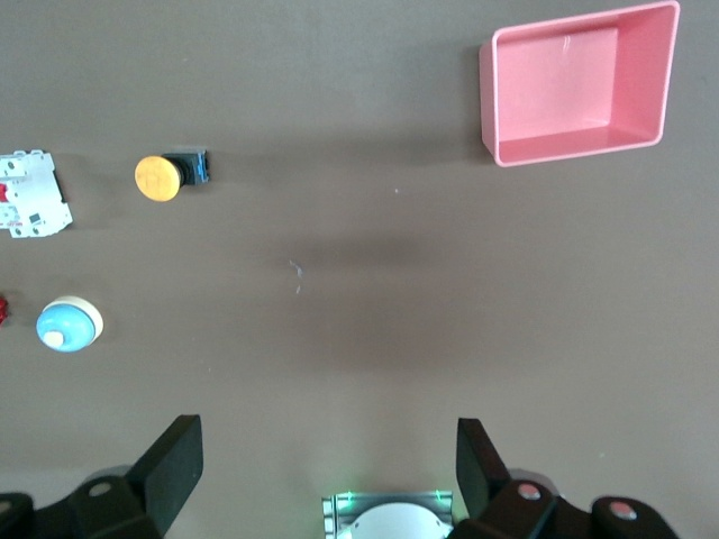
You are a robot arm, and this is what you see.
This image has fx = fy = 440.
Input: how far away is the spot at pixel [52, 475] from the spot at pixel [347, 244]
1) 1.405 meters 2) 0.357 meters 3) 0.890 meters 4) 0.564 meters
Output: 4) 0.564 meters
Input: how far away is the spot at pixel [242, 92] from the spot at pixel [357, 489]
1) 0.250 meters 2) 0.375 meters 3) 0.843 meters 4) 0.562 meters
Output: 4) 0.562 meters
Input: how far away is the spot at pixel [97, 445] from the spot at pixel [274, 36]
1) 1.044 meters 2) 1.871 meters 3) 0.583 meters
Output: 3) 0.583 meters
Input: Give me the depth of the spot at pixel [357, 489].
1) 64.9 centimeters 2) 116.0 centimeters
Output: 1) 64.9 centimeters
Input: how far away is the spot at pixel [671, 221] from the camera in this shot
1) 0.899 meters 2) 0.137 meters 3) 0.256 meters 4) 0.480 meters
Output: 4) 0.480 meters
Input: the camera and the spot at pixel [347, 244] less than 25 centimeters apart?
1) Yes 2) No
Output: 2) No
